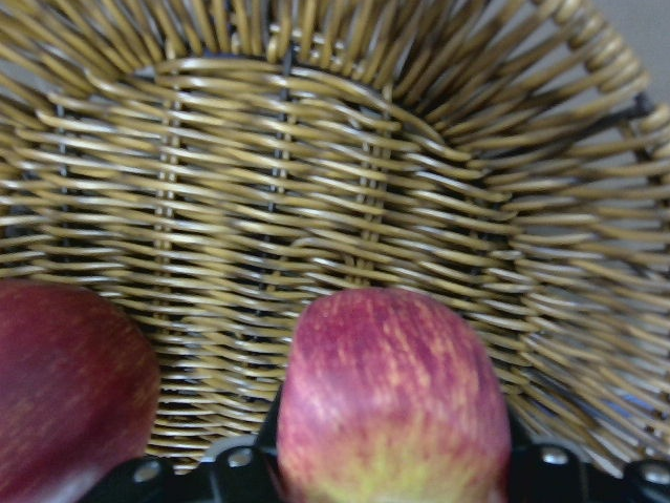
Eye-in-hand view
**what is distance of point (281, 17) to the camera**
12.3 centimeters or so.

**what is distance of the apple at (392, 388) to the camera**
10.7 centimeters or so.

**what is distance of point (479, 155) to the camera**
14.0 centimeters or so.

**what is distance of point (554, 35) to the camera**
9.9 centimeters or so.

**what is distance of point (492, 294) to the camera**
15.8 centimeters or so.

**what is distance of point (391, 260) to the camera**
15.5 centimeters or so.

